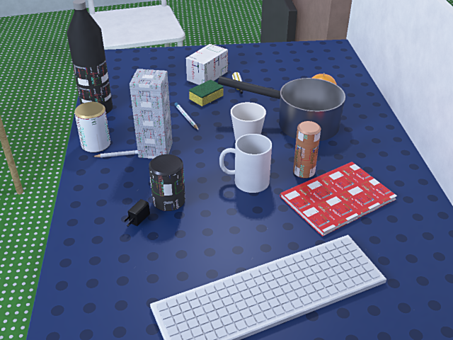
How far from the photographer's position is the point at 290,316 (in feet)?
3.209

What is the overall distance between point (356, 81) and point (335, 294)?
85.0cm

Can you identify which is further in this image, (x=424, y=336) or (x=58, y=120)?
(x=58, y=120)

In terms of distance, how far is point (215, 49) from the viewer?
1662mm

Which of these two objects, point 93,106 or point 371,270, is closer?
point 371,270

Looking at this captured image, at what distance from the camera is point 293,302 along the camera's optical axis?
995 millimetres

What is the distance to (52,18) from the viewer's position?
389.7 cm

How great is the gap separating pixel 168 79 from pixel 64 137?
1.262 metres

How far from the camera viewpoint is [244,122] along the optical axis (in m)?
1.339

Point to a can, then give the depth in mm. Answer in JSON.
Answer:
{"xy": [306, 149], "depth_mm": 1244}

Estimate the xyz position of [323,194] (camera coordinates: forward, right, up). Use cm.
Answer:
(123.9, 22.2, -5.6)

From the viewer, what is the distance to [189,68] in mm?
1635

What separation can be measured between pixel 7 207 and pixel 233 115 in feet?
4.559

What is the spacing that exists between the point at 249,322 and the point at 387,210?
1.461 feet

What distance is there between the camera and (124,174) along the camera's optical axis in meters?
1.310

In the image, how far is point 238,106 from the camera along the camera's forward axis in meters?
1.398

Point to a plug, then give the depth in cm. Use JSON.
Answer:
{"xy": [138, 212], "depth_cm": 115.4}

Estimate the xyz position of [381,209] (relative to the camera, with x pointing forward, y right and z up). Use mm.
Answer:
(1217, 349, -88)

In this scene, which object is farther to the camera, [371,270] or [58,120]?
[58,120]
